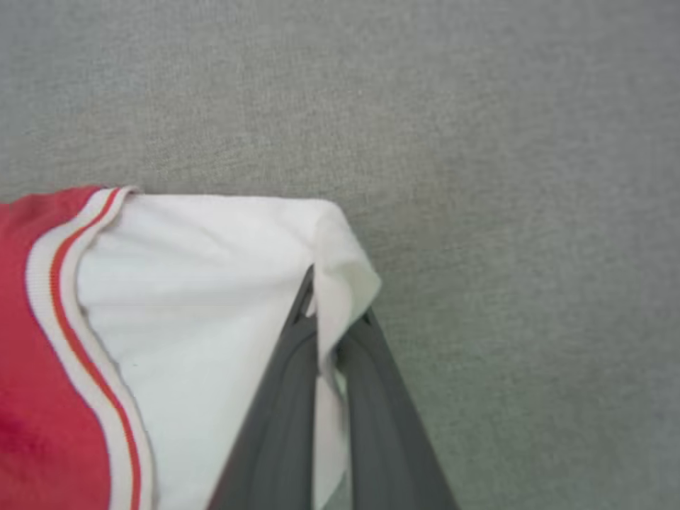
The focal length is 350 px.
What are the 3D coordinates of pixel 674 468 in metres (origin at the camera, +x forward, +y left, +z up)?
(0.129, -0.127, -0.081)

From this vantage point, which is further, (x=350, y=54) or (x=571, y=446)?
(x=350, y=54)

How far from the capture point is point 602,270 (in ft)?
0.45

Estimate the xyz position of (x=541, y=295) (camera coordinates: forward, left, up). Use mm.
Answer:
(137, -78, -16)

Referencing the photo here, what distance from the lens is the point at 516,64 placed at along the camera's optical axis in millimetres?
154

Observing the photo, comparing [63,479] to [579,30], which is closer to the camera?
[63,479]

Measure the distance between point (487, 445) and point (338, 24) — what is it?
0.19 m

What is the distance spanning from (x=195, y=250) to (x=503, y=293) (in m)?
0.12

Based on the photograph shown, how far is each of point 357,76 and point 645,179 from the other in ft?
0.42

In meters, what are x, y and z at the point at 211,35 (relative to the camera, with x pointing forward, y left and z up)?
(0.163, 0.063, 0.107)

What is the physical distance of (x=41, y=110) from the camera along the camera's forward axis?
0.16 m

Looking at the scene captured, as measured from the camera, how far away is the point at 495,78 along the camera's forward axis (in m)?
0.15

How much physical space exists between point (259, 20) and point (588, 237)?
17.7 centimetres

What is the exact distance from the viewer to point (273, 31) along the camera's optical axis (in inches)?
6.35

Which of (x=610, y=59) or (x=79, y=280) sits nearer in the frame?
(x=79, y=280)

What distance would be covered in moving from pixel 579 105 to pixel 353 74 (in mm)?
99

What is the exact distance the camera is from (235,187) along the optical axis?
0.478 ft

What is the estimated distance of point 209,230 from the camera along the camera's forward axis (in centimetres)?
13.4

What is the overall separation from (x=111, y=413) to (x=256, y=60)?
0.533 feet

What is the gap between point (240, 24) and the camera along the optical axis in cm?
16.3

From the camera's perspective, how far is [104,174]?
0.15 m
